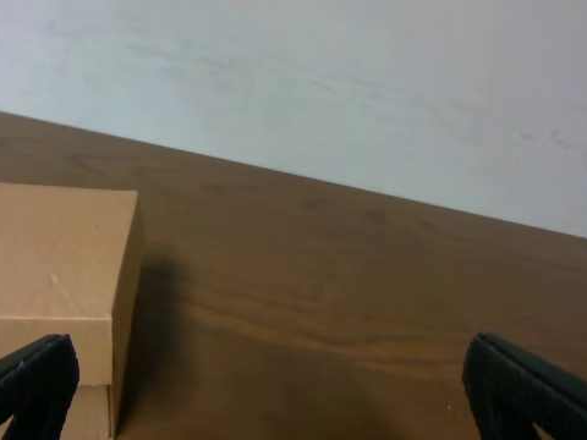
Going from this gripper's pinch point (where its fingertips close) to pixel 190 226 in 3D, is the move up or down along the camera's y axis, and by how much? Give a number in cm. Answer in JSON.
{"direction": "up", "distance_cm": 2.7}

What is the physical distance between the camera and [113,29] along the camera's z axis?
0.521m

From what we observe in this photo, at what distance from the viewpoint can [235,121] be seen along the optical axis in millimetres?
584

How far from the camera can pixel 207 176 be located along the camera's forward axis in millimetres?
563

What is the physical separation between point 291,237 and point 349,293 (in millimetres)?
104

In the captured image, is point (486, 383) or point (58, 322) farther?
point (58, 322)

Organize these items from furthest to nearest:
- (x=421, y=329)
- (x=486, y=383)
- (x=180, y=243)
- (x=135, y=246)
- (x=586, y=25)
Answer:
(x=586, y=25) > (x=180, y=243) > (x=421, y=329) > (x=135, y=246) > (x=486, y=383)

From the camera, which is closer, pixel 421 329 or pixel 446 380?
pixel 446 380

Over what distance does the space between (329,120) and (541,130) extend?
0.293m

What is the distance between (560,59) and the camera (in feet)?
1.747

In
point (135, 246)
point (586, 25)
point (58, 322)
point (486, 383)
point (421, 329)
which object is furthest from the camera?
point (586, 25)

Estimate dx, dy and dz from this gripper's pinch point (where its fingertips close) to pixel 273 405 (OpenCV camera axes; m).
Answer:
(-0.007, 0.095, 0.181)

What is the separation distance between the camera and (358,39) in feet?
1.742

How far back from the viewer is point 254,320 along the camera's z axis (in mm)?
341

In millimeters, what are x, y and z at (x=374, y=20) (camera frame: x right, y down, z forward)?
(105, -259, 519)

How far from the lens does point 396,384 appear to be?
316 millimetres

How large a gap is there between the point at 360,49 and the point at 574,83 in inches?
11.18

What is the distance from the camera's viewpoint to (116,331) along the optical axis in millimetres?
190

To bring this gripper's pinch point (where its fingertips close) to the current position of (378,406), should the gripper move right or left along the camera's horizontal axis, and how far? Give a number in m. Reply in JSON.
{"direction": "right", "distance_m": 0.069}

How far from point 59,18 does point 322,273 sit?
0.495 m

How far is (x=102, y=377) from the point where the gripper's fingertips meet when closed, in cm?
13.1

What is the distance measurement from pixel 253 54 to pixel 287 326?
37.6 cm

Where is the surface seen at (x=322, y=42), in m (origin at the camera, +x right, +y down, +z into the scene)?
(0.038, -0.238, 0.533)

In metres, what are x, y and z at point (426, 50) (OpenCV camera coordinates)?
(0.175, -0.224, 0.535)

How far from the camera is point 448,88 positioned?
1.826 ft

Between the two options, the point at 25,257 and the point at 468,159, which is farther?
the point at 468,159

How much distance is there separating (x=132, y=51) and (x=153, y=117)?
0.095 meters
